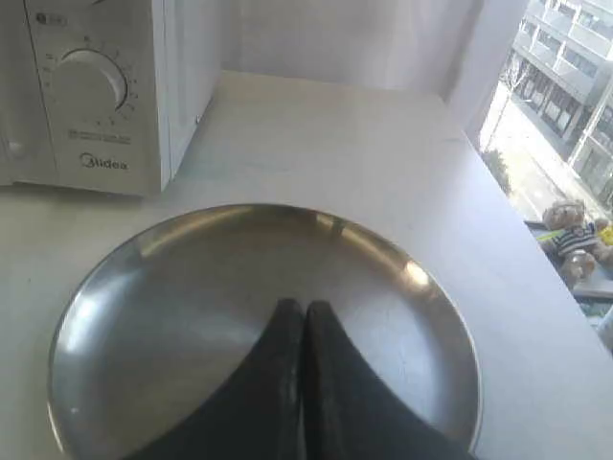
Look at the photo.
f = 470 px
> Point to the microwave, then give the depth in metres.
<91, 91>, 0.328 m
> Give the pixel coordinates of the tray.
<145, 298>
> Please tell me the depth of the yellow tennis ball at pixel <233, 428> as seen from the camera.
Yellow tennis ball not found
